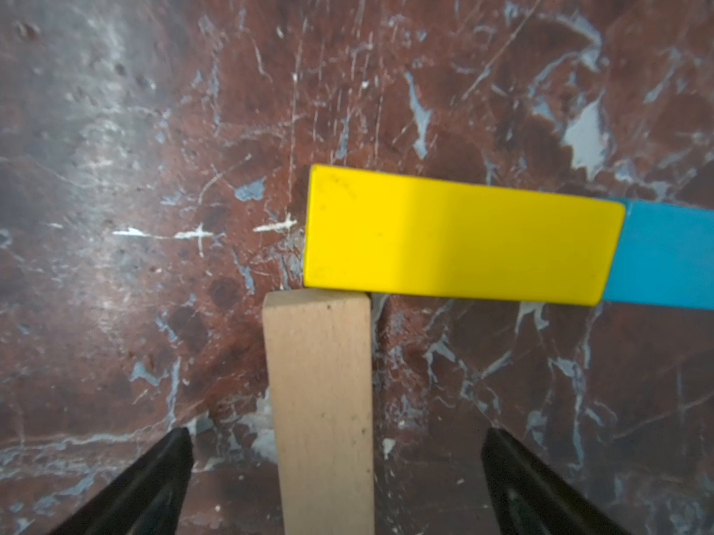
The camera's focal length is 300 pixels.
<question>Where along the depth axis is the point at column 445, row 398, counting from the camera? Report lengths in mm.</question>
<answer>115</answer>
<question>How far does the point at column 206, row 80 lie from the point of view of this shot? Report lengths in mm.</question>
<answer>78</answer>
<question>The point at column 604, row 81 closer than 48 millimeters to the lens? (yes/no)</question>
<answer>No</answer>
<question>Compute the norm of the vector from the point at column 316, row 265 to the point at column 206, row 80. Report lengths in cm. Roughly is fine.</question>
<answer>5</answer>
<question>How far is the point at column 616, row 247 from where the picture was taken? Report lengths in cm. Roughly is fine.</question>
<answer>10</answer>
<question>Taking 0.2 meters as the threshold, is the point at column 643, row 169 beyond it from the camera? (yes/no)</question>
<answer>No</answer>
